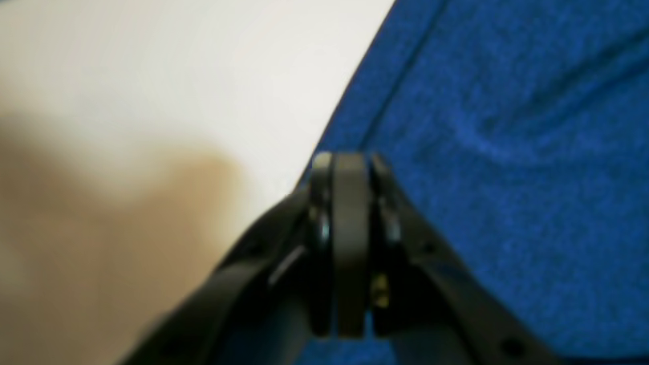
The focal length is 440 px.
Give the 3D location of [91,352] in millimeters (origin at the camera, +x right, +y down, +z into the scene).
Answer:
(-106, 78, 200)

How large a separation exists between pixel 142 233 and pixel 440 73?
5.99 inches

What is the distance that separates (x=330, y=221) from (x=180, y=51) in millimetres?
152

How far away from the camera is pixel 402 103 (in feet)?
0.621

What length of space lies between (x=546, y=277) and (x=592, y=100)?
0.247 feet

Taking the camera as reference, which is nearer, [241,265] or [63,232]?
[241,265]

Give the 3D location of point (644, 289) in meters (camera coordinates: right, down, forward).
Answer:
(0.128, 0.043, 0.165)

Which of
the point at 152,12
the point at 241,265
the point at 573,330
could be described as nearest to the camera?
the point at 241,265

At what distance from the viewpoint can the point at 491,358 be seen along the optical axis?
0.058 m

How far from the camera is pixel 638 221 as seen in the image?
16.8 cm

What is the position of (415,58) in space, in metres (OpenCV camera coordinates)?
(0.040, -0.054, 0.191)

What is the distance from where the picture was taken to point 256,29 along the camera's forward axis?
0.208m

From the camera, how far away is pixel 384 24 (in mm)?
196

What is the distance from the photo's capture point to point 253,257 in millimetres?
84

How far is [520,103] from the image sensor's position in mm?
181

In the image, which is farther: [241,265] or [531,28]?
[531,28]

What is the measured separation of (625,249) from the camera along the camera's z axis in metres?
0.168

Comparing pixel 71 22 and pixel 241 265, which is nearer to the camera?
pixel 241 265

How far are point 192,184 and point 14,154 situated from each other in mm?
99

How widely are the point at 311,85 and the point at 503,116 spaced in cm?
8.4

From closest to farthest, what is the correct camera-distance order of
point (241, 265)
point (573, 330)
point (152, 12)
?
1. point (241, 265)
2. point (573, 330)
3. point (152, 12)

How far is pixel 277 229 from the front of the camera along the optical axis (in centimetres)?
9.2
